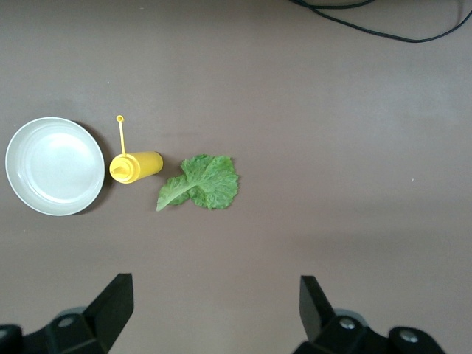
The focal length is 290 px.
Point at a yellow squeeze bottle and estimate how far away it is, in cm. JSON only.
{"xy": [136, 166], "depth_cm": 44.6}
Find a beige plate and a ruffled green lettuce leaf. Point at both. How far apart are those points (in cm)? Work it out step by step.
Beige plate: pixel (55, 166), depth: about 58.2 cm
Ruffled green lettuce leaf: pixel (203, 182), depth: about 56.8 cm
Gap in the image plane: about 30.8 cm
Depth gap = 58.2 - 56.8 = 1.4 cm
Distance = sqrt(gap in the image plane^2 + depth gap^2) = sqrt(30.8^2 + 1.4^2) = 30.8 cm
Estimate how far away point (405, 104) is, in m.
0.56
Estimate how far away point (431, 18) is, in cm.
54.7
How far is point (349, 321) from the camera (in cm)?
10.3
